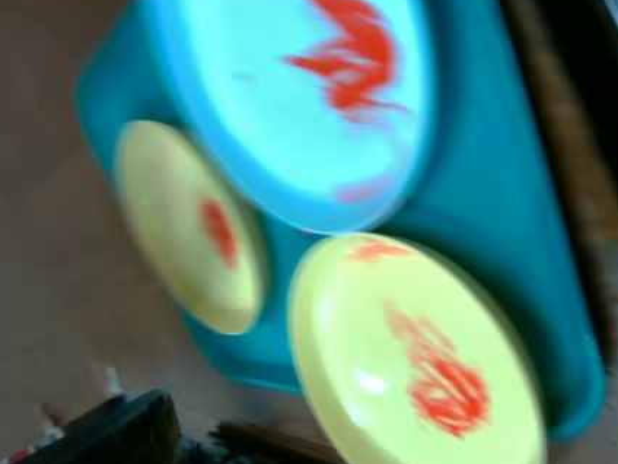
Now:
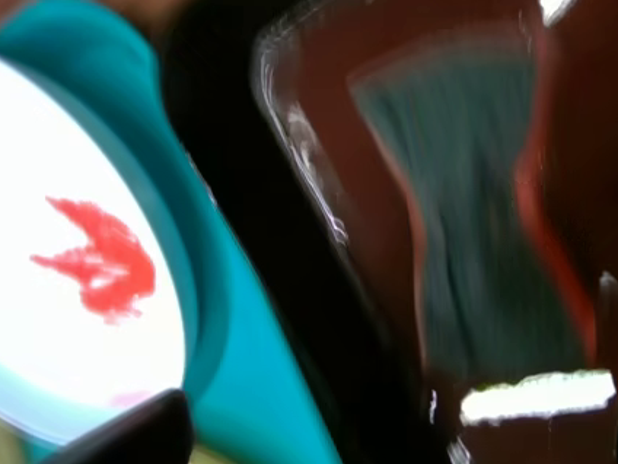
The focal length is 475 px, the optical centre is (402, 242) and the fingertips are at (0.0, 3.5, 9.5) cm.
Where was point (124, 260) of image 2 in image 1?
[370, 48]
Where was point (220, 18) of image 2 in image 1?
out of view
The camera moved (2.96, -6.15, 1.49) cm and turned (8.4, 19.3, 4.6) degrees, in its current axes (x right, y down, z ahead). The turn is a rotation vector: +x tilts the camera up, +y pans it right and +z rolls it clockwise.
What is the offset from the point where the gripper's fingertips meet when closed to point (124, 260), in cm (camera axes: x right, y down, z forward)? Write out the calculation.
Same point in image 1: (370, 48)
Lens distortion: small
With the camera's turn undone = (370, 48) rotated by (-8.4, -19.3, -4.6) degrees = (191, 122)
Disparity in y = 122 - 260 = -138 px
Pixels from centre = 122 - 242 = -120 px
Depth = (focal length * move down - pixels from centre * move ahead) / disparity = (475 * (-6.15) - (-120) * 1.49) / (-138) = (-2921.25 - (-178.8)) / (-138) = -2742.45 / (-138) = 19.9 cm
Right of the camera: about -11.8 cm
Down from the camera: about 0.7 cm
From the fingertips = (right, down, depth) - fingertips = (-11.8, 0.7, 19.9) - (0.0, 3.5, 9.5) = (-11.8, -2.8, 10.4) cm
Would the fingertips close on that exact spot? no
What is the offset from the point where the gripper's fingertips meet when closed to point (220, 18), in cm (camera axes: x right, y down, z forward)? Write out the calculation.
Same point in image 1: out of view, so can't triangulate
Depth: about 12.6 cm
Right of the camera = (x - centre x) * depth / focal length = (220 - 402) * 12.6 / 475 = -4.8 cm
Down from the camera = (y - centre y) * depth / focal length = (18 - 242) * 12.6 / 475 = -5.9 cm
From the fingertips = (right, down, depth) - fingertips = (-4.8, -5.9, 12.6) - (0.0, 3.5, 9.5) = (-4.8, -9.4, 3.1) cm
Would the fingertips close on that exact spot? no
